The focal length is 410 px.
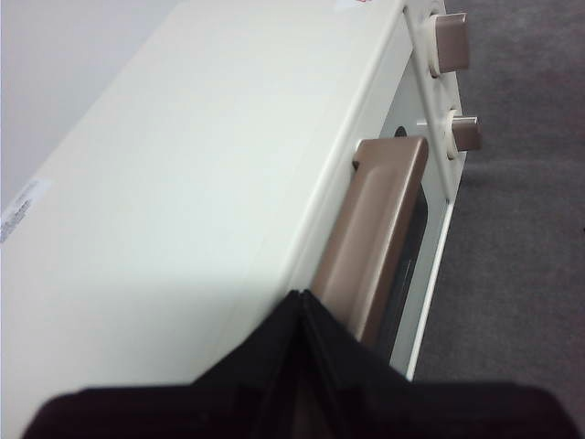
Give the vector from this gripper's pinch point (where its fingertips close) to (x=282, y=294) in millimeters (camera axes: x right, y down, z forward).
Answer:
(-6, -6, 8)

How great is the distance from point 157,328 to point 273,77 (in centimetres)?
12.4

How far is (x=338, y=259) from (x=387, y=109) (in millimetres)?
84

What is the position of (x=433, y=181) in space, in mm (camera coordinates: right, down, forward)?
(93, -27, 289)

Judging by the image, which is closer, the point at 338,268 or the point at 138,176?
the point at 338,268

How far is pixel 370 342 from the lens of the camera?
130 millimetres

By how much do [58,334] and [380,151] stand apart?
0.481 ft

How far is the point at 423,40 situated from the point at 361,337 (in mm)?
172

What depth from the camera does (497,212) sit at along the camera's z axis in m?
0.339

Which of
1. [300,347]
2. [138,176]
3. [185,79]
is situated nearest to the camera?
[300,347]

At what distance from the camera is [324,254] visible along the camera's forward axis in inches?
5.79

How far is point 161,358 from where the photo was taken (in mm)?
139

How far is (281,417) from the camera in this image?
9.2cm

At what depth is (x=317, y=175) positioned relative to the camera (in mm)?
151

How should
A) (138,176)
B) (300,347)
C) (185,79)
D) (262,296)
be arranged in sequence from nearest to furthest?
(300,347), (262,296), (138,176), (185,79)

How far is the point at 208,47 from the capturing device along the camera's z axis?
0.246m

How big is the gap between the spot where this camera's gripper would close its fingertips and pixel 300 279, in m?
0.018

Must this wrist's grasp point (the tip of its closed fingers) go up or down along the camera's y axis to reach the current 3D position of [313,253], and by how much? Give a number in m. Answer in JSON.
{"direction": "up", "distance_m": 0.018}

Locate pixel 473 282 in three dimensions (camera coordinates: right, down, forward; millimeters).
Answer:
(132, 47, 314)

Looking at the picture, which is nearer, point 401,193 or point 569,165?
point 401,193

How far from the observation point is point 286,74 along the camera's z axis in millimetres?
195

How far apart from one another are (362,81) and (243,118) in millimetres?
56

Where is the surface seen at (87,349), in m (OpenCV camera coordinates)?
(-0.079, 0.048, 0.155)

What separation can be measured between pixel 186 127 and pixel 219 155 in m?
0.037

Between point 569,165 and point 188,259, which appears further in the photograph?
point 569,165

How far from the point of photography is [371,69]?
17.3 centimetres

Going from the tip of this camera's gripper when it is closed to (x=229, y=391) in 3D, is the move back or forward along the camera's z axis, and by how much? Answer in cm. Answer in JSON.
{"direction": "back", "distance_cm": 6.7}
